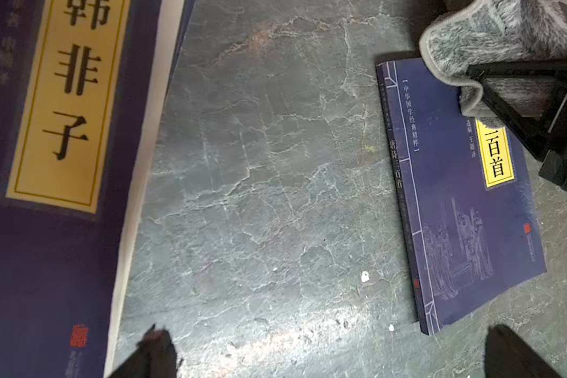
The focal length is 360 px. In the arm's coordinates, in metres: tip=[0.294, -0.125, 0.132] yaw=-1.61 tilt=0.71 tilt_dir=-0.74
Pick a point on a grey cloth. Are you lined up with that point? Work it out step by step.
Grey cloth: pixel (502, 23)
Where the gripper would land if it went straight down: (226, 250)
Error right in the image ≈ 0.168 m
Error up in the image ≈ 0.134 m
Image right, in the arm's axes = (cos(yaw), sin(yaw)) = (cos(-1.61), sin(-1.61)) = (-0.039, -0.999)
Image up, in the arm's axes = (-sin(yaw), cos(yaw)) = (0.999, -0.039)
Move = error right × image right + error up × image up = 0.168 × (-0.039, -0.999) + 0.134 × (0.999, -0.039) = (0.127, -0.173) m
Goal = tip + move = (0.294, -0.125) + (0.127, -0.173) = (0.421, -0.298) m
Distance to move = √(0.127² + (-0.173)²) = 0.215 m
Lined up (within 0.02 m)? 0.215 ≥ 0.02, so no
